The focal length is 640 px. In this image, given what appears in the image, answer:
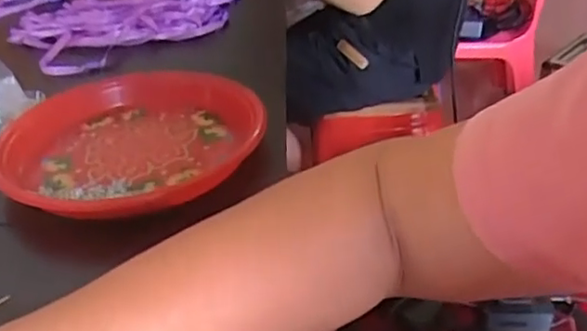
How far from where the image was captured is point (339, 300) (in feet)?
1.107

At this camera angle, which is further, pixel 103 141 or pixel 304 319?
pixel 103 141

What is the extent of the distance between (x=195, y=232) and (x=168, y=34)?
540 millimetres

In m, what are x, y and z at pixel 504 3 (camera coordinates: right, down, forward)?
(0.668, -0.513, 2.059)

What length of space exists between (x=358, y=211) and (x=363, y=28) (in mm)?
880

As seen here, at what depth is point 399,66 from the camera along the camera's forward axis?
1.198 m

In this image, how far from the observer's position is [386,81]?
1.218m

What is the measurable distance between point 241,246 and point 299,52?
92.9 cm

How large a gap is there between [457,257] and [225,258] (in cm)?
11.9

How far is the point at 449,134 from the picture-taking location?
1.102 ft

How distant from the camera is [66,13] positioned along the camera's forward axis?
89.0 cm

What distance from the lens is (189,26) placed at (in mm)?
822

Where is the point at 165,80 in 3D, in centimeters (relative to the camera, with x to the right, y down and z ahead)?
(-12.9, -8.6, 63.9)

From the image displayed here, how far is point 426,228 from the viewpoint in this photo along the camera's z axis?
32.6 centimetres

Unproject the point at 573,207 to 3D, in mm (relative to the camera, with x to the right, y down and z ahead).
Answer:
(110, 17, 256)

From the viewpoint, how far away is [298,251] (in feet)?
1.026

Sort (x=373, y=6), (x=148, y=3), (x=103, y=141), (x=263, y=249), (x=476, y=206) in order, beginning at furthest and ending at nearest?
(x=373, y=6), (x=148, y=3), (x=103, y=141), (x=263, y=249), (x=476, y=206)

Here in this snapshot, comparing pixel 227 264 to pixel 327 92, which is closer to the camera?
pixel 227 264

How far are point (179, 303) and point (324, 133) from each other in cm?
100.4

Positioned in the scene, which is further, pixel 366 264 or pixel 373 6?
pixel 373 6

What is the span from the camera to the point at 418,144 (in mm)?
350

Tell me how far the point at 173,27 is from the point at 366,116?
0.553 meters

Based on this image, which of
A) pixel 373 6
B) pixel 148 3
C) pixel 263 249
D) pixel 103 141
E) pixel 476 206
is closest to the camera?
pixel 476 206
